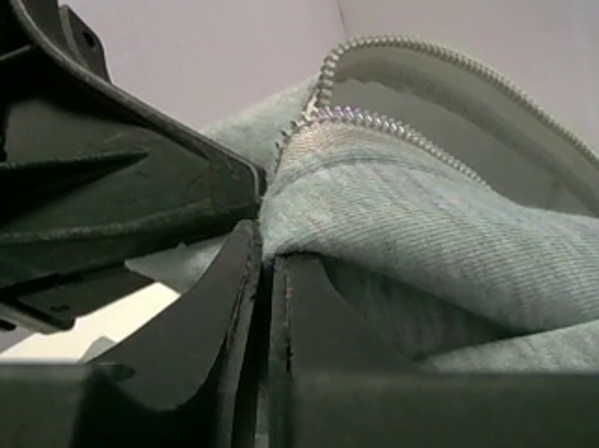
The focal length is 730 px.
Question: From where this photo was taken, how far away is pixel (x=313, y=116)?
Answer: Around 15.9 centimetres.

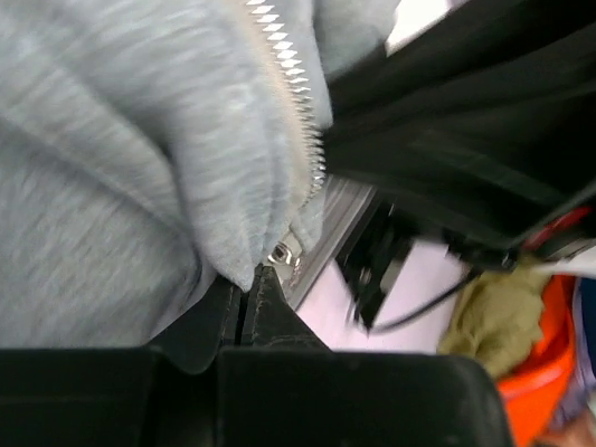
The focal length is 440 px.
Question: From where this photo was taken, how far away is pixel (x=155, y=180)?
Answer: Around 12.2 centimetres.

